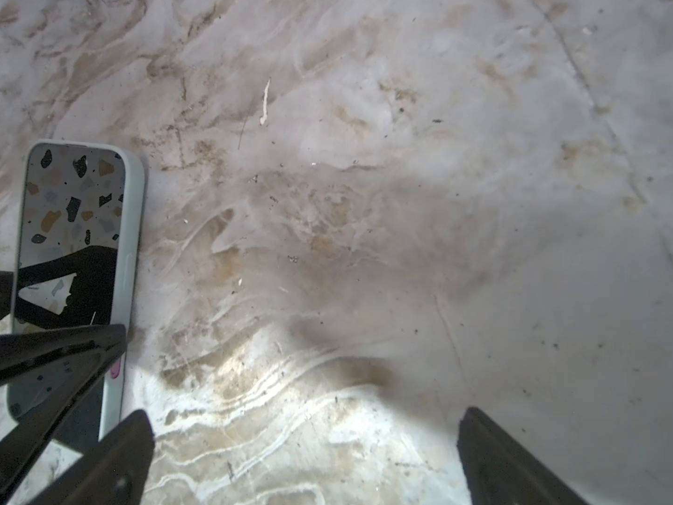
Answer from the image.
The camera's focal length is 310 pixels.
Work out how far the point at column 391, row 73 is from the camera's viewpoint. Use cm. Tell me briefly.
12.7 centimetres or so.
Say which is more distant from the camera: the point at column 195, row 302 or the point at column 27, row 135. Tell me briefly.
That's the point at column 27, row 135.
The phone located at column 73, row 201 is how far from the camera? Use cm. Tell me briefly.
Looks like 14.9 centimetres.
